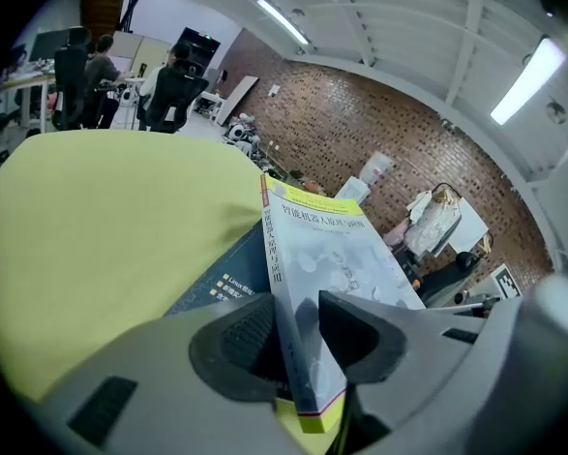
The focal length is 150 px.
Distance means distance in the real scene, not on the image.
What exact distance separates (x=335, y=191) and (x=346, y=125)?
116.6 centimetres

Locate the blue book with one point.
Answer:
(221, 286)

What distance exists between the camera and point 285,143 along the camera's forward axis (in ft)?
9.265

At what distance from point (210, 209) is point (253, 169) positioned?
0.238m

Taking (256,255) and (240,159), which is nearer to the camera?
(256,255)

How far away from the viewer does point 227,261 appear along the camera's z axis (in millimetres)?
125

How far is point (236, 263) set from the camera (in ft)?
0.419

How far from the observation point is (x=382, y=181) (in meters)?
1.853

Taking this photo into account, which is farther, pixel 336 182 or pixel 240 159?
pixel 336 182

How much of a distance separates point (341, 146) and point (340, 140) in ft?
0.362

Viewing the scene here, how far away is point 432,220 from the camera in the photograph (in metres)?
1.189

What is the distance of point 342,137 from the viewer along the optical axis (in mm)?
2118

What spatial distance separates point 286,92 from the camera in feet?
8.652

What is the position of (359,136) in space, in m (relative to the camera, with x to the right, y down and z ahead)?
(1.193, -1.477, 1.939)

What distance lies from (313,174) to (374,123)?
1.366 metres

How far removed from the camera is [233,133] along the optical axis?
9.528 ft

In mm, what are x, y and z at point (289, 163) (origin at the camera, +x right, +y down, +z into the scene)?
(107, -1310, 2826)

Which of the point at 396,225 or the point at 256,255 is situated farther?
the point at 396,225
